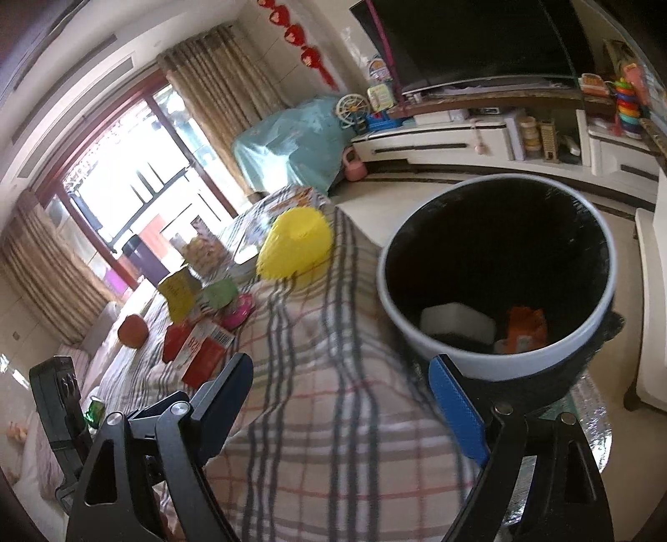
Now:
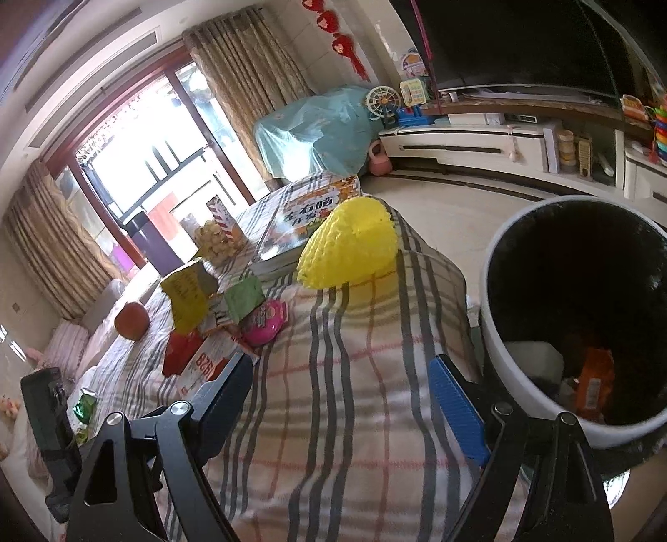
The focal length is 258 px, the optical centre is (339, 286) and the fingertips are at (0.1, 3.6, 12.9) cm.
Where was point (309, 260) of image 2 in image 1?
[263, 259]
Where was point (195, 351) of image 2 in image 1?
[187, 337]
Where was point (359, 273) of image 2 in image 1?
[302, 264]
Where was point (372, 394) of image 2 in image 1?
[307, 347]
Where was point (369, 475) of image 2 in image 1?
[302, 405]
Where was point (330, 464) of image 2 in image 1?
[278, 401]
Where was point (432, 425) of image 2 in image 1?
[339, 359]
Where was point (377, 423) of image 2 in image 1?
[309, 367]
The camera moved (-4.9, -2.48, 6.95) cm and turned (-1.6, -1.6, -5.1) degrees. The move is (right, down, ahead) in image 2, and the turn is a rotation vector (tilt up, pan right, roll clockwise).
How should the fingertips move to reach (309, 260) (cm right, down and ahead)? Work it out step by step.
Match in image 1: (263, 259)
Lens distortion: too large to triangulate
Depth by eye ≈ 20.8 cm
Right of the camera = (x - centre x) · depth / focal length = (309 - 339) · 20.8 / 258 = -2.4 cm
Down from the camera = (y - centre y) · depth / focal length = (260 - 286) · 20.8 / 258 = -2.1 cm
From the fingertips = (right, down, depth) - fingertips = (-2.4, -2.1, 20.8) - (0.1, 3.6, 12.9) = (-2.5, -5.7, 7.9) cm
Between the fingers? no
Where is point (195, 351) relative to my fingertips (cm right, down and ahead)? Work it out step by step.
Match in image 1: (187, 337)
Lens distortion: too large to triangulate
Depth by eye ≈ 23.1 cm
Right of the camera ≈ -14.9 cm
Down from the camera ≈ 6.7 cm
From the fingertips = (right, down, depth) - fingertips = (-14.9, 6.7, 23.1) - (0.1, 3.6, 12.9) = (-15.0, 3.1, 10.2) cm
Between the fingers? no
